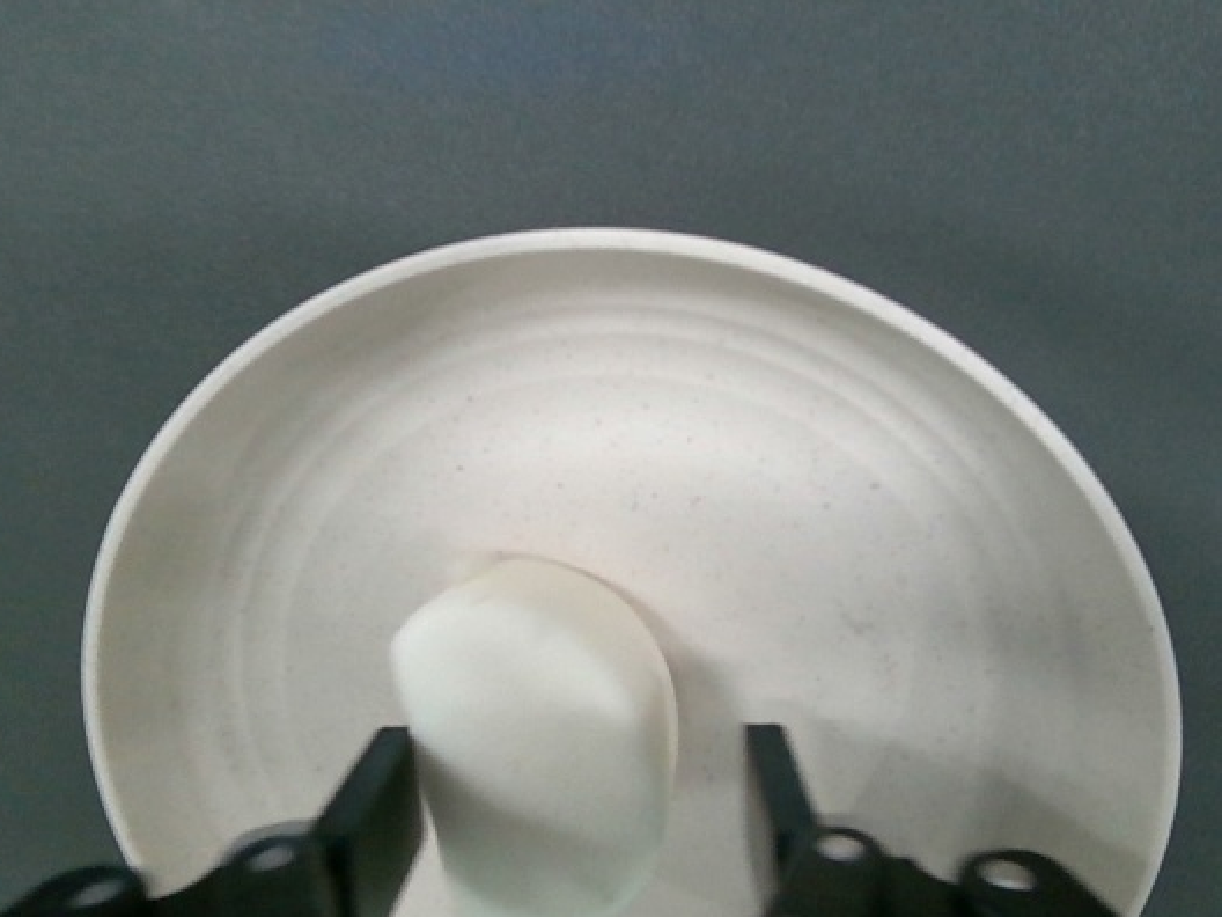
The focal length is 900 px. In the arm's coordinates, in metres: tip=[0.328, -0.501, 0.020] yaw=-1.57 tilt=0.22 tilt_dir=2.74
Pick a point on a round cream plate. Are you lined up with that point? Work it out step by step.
Round cream plate: pixel (818, 482)
Where the gripper would land: (582, 807)
Gap right in the image ≈ 0.043 m
Gap up in the image ≈ 0.055 m
Image right, in the arm's axes = (cos(yaw), sin(yaw)) = (cos(-1.57), sin(-1.57)) = (0.001, -1.000)
Image up, in the arm's axes = (-sin(yaw), cos(yaw)) = (1.000, 0.001)
Move = gap right · image right + gap up · image up = 0.043 · (0.001, -1.000) + 0.055 · (1.000, 0.001) = (0.055, -0.043) m
Target = tip + move = (0.328, -0.501) + (0.055, -0.043) = (0.383, -0.544) m
Distance to move = √(0.055² + (-0.043)²) = 0.070 m
Lined up (within 0.02 m)? 0.070 ≥ 0.02, so no
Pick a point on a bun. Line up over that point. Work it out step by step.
Bun: pixel (540, 737)
Where the gripper would land: (582, 807)
Gap right in the image ≈ -0.005 m
Gap up in the image ≈ 0.022 m
Image right, in the arm's axes = (cos(yaw), sin(yaw)) = (cos(-1.57), sin(-1.57)) = (0.001, -1.000)
Image up, in the arm's axes = (-sin(yaw), cos(yaw)) = (1.000, 0.001)
Move = gap right · image right + gap up · image up = -0.005 · (0.001, -1.000) + 0.022 · (1.000, 0.001) = (0.022, 0.005) m
Target = tip + move = (0.328, -0.501) + (0.022, 0.005) = (0.350, -0.496) m
Distance to move = √(0.022² + 0.005²) = 0.023 m
Lined up already (within 0.02 m)? 0.023 ≥ 0.02, so no
